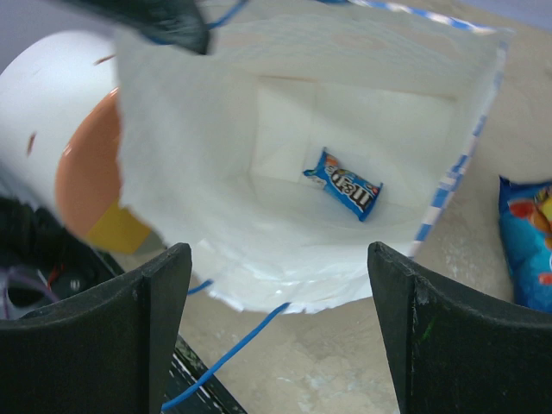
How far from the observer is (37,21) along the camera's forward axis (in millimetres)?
605

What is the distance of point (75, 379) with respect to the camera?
6.6cm

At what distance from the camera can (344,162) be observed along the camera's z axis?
0.461 m

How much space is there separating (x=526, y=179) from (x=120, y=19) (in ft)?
1.606

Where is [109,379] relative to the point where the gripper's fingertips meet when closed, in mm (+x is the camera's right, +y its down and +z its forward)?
(-39, 23, -72)

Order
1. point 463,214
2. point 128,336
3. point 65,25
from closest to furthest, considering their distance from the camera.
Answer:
point 128,336 < point 463,214 < point 65,25

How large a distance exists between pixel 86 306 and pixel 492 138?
1.752 feet

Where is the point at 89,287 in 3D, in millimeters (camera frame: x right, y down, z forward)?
(-302, 119, 526)

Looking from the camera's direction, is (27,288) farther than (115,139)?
Yes

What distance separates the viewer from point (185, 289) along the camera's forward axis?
13.7 cm

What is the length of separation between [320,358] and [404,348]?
1.150 feet

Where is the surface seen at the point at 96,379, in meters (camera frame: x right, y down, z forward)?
(-0.040, 0.037, 0.073)

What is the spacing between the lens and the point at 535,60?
495 millimetres

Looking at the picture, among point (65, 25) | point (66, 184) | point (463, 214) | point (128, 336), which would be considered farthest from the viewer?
point (65, 25)

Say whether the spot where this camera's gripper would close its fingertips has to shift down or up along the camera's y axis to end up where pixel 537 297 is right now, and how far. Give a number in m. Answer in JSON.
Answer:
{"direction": "down", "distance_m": 0.075}

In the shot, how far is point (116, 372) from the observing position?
0.081 m

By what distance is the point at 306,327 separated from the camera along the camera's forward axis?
1.449ft

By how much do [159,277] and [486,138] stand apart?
0.504m

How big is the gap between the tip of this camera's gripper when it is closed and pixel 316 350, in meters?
0.326

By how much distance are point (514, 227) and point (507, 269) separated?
0.055m

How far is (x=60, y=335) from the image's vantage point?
6.1cm

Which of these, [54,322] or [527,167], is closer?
[54,322]

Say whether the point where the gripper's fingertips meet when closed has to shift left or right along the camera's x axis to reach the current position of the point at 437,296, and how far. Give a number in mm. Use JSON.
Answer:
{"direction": "right", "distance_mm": 41}

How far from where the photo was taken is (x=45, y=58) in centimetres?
35.7

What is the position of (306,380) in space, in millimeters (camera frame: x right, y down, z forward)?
(31, 211, 419)

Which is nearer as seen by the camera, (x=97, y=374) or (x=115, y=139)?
(x=97, y=374)

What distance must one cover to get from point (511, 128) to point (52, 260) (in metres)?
0.722
